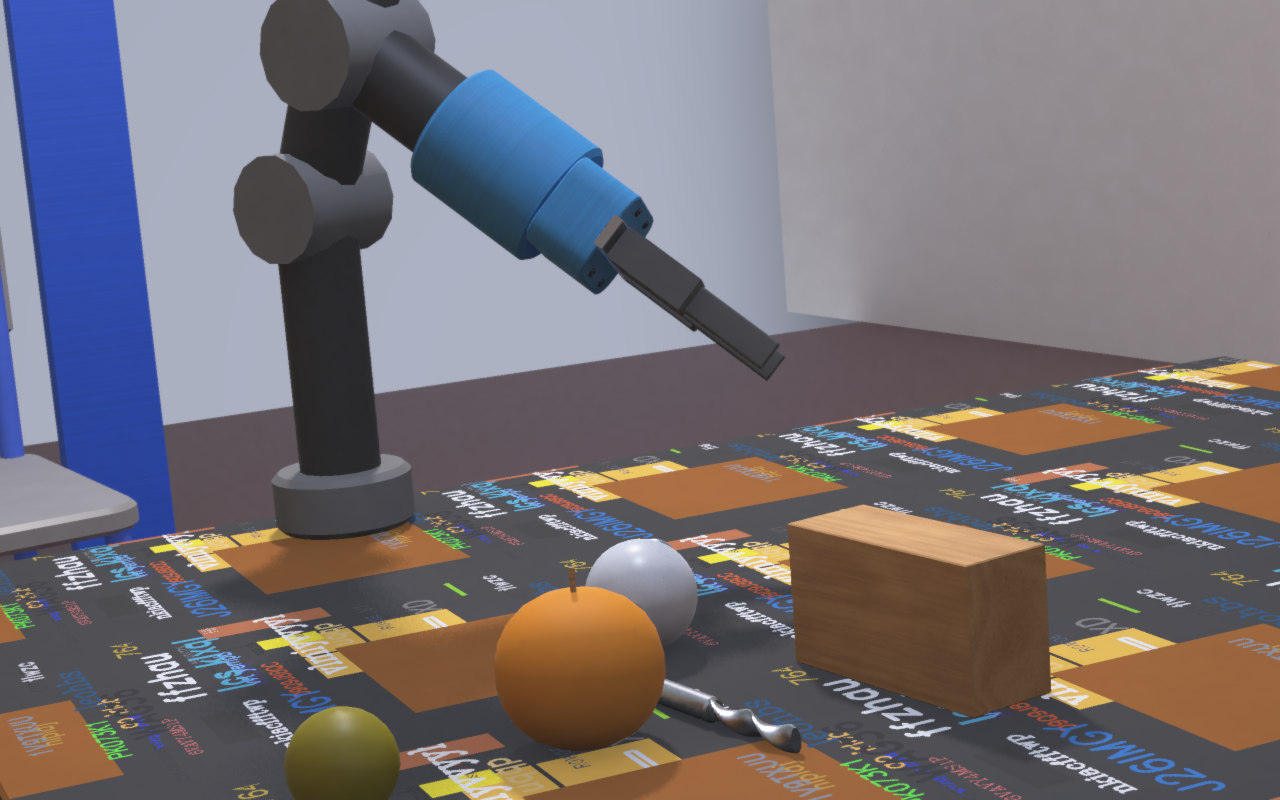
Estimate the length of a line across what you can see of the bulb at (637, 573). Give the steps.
Real size ≈ 4.8 cm
Opposite edges: (608, 550), (692, 616)
Size in pixels = √((692 − 608)² + (616 − 550)²) = 107 px
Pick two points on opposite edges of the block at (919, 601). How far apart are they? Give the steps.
Real size ≈ 7.5 cm
Opposite edges: (900, 694), (937, 521)
Size in pixels = √((937 − 900)² + (694 − 521)²) = 177 px
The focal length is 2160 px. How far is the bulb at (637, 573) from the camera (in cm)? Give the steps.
Depth = focal length × real size / size in pixels = 2160 × 4.8 / 107 = 96.9 cm
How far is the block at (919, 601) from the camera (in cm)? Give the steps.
Depth = focal length × real size / size in pixels = 2160 × 7.5 / 177 = 91.5 cm
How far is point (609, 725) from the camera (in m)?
0.842
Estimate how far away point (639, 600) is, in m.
0.963
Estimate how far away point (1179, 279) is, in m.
5.157
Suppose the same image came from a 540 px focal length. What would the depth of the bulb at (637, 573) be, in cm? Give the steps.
Depth = focal length × real size / size in pixels = 540 × 4.8 / 107 = 24.2 cm
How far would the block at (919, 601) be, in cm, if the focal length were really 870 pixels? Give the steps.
Depth = focal length × real size / size in pixels = 870 × 7.5 / 177 = 36.9 cm
